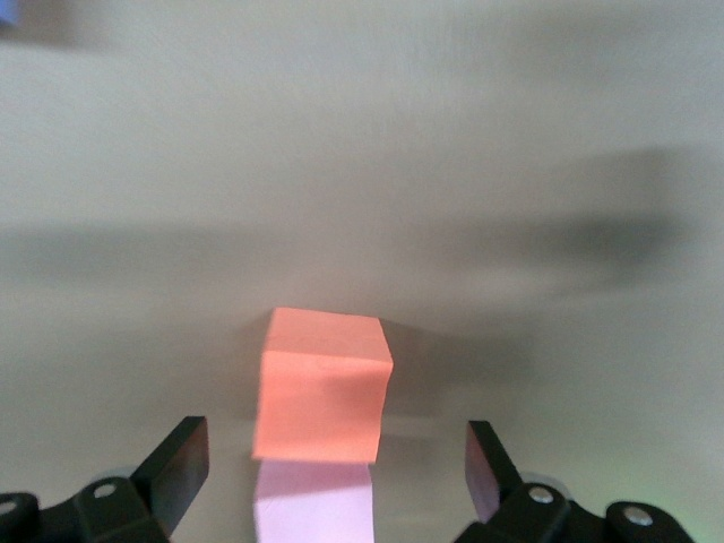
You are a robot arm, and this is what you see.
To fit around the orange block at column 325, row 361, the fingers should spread 5.9cm.
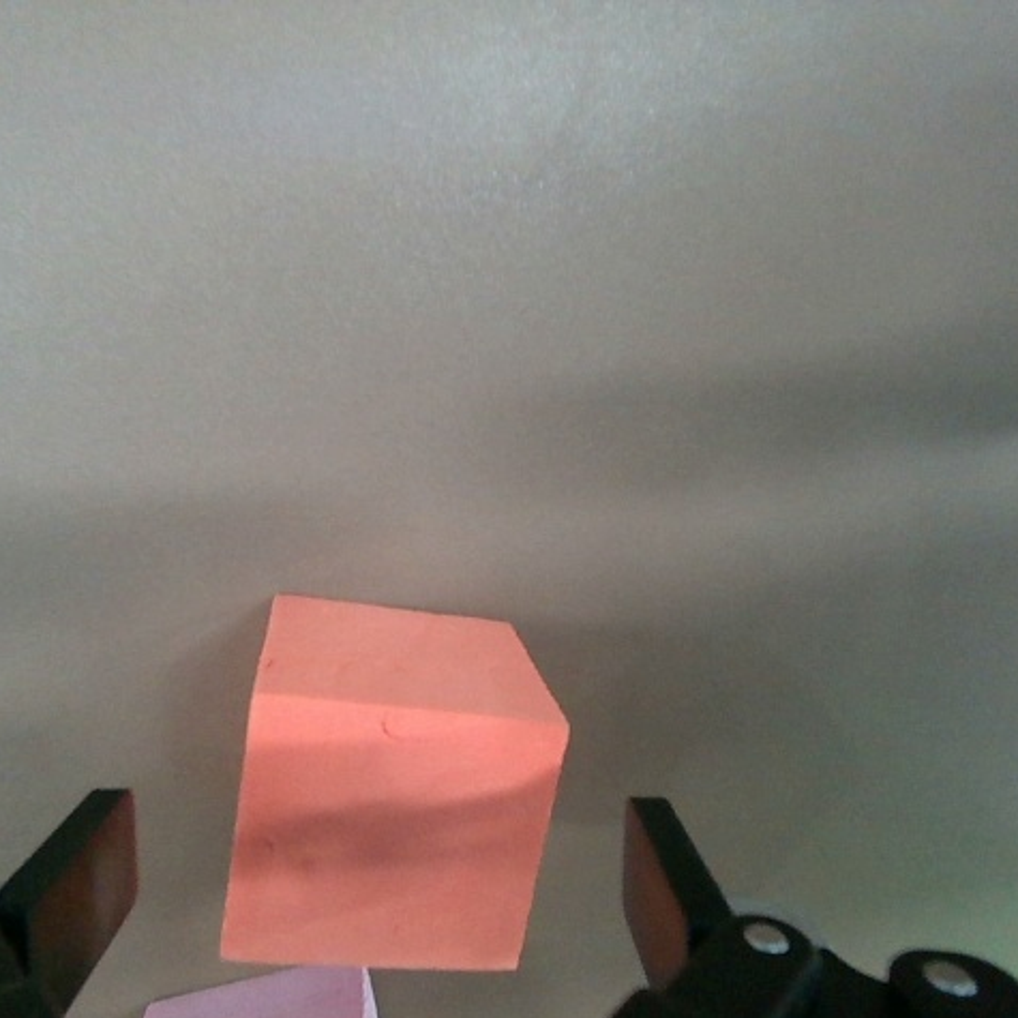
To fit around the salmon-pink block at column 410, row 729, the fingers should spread 6.1cm.
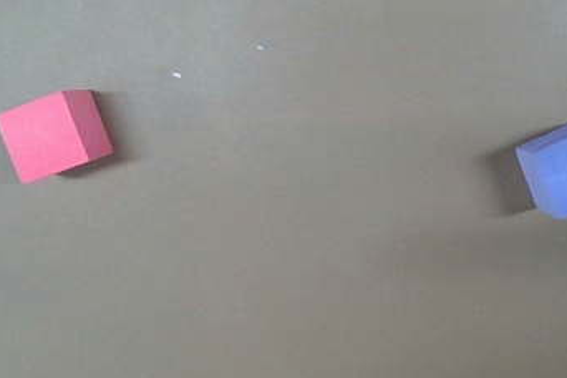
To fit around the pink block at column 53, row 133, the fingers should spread 7.8cm.
